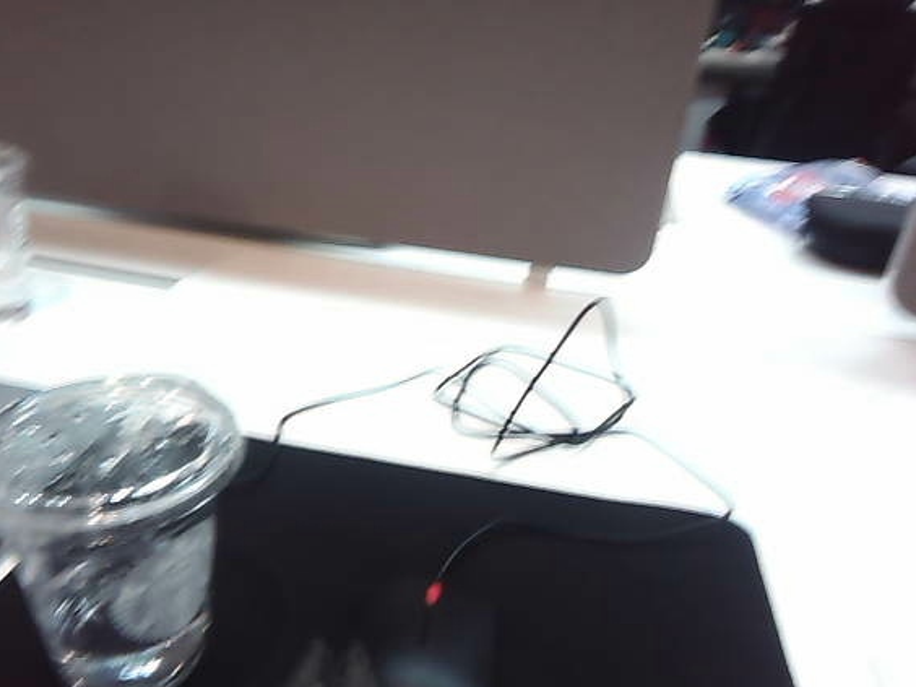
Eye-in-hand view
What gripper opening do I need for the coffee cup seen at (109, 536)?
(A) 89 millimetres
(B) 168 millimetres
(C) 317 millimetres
(A)
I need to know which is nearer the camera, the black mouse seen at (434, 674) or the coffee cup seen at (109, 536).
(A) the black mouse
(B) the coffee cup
(B)
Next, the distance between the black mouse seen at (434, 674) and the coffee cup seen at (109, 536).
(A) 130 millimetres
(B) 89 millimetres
(A)
